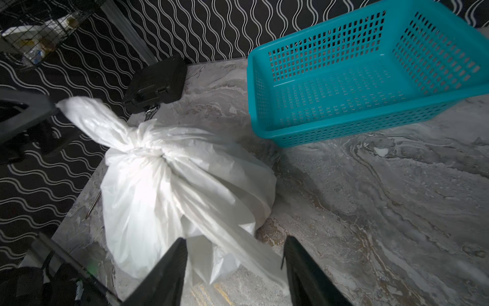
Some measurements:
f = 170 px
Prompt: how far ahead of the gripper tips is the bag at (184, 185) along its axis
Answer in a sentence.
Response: Along where the gripper points, the separation between its tips and the bag at (184, 185) is 6.2 centimeters.

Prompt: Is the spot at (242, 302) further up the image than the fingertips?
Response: No.

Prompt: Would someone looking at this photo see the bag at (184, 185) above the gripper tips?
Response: Yes.

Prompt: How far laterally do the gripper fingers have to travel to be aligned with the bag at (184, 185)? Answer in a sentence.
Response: Seen from the wrist camera, the bag at (184, 185) is offset from the fingertips by 4.9 centimeters to the left.

